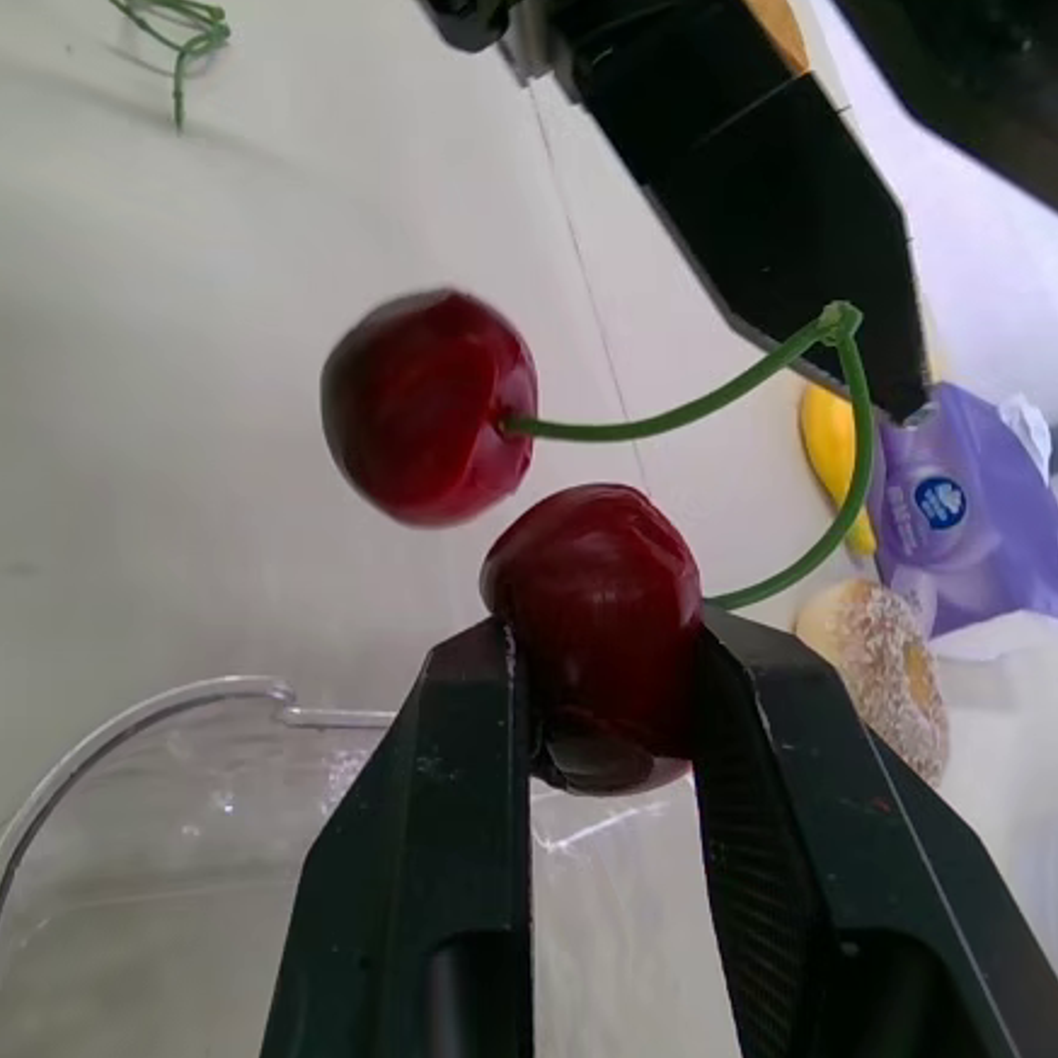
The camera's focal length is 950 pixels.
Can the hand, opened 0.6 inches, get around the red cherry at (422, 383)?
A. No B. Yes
A. No
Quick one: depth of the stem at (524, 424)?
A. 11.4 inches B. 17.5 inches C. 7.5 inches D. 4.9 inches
D. 4.9 inches
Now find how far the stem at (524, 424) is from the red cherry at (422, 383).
0.6 inches
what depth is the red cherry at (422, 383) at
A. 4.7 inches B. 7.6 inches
A. 4.7 inches
